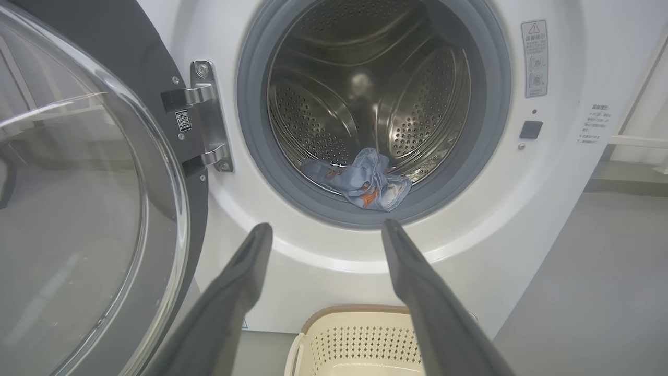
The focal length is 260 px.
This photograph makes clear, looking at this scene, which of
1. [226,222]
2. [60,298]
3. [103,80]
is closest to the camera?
[103,80]

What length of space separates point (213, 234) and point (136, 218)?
6.97 inches

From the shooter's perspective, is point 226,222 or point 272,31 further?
point 226,222

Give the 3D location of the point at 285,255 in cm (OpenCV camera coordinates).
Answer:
(-7.7, 9.0, 42.2)

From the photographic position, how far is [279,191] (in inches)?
15.06

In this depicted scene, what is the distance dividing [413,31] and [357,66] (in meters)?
0.147

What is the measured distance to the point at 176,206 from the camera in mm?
195

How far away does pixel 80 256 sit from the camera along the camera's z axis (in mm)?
197

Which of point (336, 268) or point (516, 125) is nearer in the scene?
point (516, 125)

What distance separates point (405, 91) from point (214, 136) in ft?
1.651

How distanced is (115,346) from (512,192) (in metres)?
0.480

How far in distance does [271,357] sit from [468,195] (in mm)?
491

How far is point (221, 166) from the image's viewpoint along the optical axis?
36.3cm

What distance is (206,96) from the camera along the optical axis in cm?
30.5

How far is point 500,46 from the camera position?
0.271 metres

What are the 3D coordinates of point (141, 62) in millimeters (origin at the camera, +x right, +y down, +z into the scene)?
(-171, -124, 221)

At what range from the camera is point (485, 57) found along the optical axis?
27.7cm

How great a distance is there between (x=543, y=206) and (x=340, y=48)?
0.523m

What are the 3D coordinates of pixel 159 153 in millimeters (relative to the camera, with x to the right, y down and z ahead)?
(-125, -34, 181)

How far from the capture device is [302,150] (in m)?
0.734

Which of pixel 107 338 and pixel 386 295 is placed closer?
pixel 107 338

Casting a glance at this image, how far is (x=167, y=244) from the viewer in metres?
0.214

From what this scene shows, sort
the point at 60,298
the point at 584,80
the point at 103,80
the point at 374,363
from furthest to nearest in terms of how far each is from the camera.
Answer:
the point at 374,363 → the point at 584,80 → the point at 60,298 → the point at 103,80
